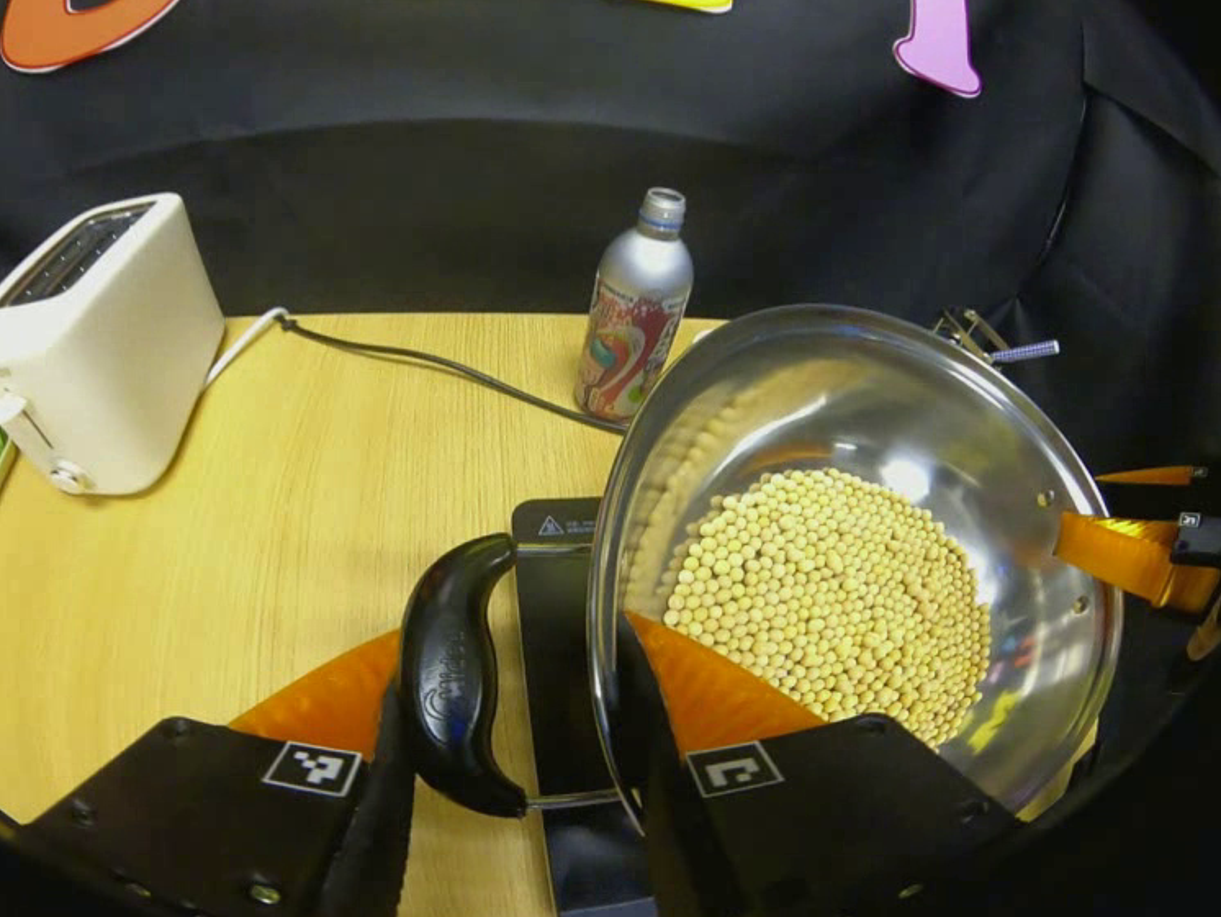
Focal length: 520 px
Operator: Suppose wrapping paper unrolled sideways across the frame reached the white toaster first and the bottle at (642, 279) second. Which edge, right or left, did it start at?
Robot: Left
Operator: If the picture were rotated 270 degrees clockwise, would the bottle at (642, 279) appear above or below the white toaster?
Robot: Above
